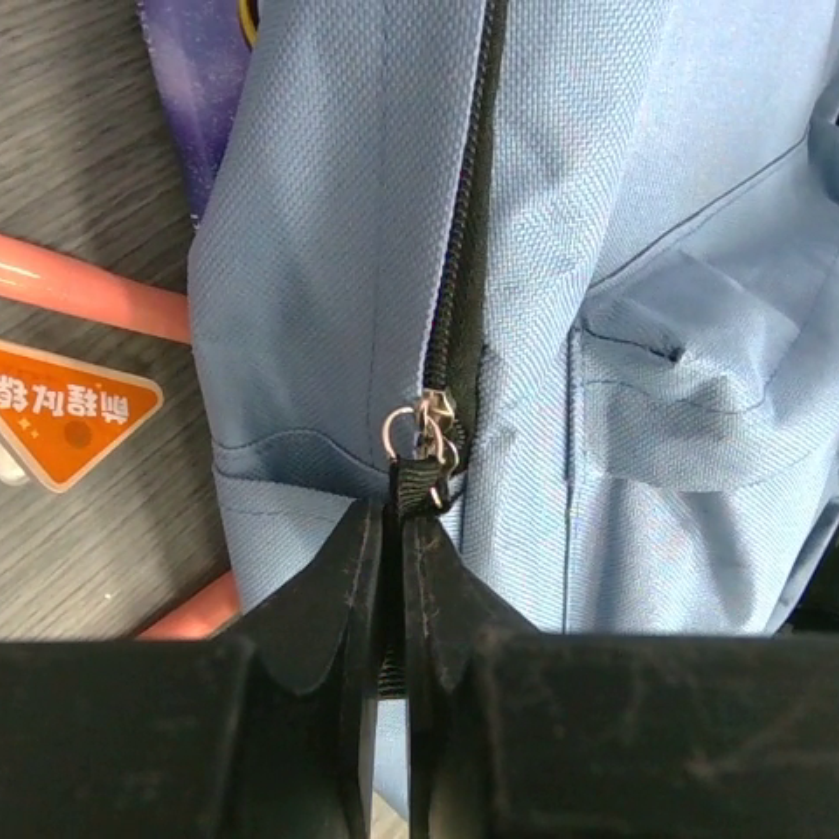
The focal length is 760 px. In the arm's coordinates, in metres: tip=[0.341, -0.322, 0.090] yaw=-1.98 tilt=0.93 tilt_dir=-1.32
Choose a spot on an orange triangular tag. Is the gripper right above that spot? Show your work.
Orange triangular tag: pixel (49, 408)
Spot straight below the gripper: (308, 480)
Error right in the picture ≈ -0.038 m
Error up in the picture ≈ 0.016 m
Picture right, in the arm's axes = (cos(yaw), sin(yaw)) = (cos(-1.98), sin(-1.98)) = (-0.398, -0.917)
Picture up, in the arm's axes = (-sin(yaw), cos(yaw)) = (0.917, -0.398)
Move = error right × picture right + error up × picture up = -0.038 × (-0.398, -0.917) + 0.016 × (0.917, -0.398) = (0.030, 0.028) m
New position = tip + move = (0.341, -0.322) + (0.030, 0.028) = (0.371, -0.294) m
Distance to move = √(0.030² + 0.028²) = 0.041 m
Lined up (within 0.02 m)? 0.041 ≥ 0.02, so no
